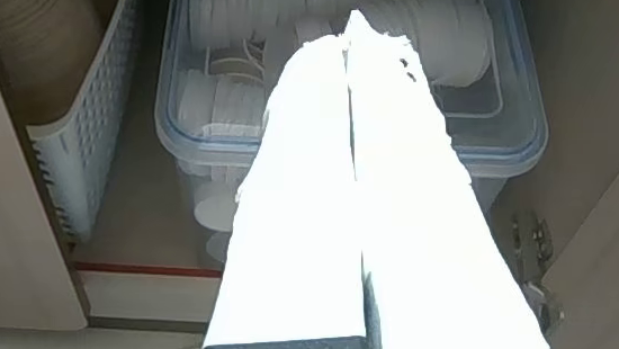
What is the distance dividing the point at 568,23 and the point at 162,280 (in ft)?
1.392

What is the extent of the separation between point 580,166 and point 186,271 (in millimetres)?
360

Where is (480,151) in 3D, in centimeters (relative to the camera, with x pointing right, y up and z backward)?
(12.5, 1.8, -54.3)

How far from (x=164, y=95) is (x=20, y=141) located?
127mm

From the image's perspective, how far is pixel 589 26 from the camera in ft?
1.790

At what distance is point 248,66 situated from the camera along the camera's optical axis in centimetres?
60.6

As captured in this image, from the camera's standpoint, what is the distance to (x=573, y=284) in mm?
580

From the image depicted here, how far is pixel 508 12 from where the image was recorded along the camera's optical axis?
0.633 m

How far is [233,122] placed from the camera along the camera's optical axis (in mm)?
550

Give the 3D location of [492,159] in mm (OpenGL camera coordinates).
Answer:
(134, 12, -542)

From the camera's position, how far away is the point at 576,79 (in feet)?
1.864

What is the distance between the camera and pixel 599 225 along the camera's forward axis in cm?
53.6

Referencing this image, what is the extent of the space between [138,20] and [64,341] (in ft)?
1.117

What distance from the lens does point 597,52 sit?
0.535m

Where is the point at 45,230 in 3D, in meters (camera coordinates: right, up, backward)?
(-0.199, -0.042, -0.545)

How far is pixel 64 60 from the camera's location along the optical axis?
1.952ft

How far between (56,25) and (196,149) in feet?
0.535

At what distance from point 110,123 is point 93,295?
16.4 cm
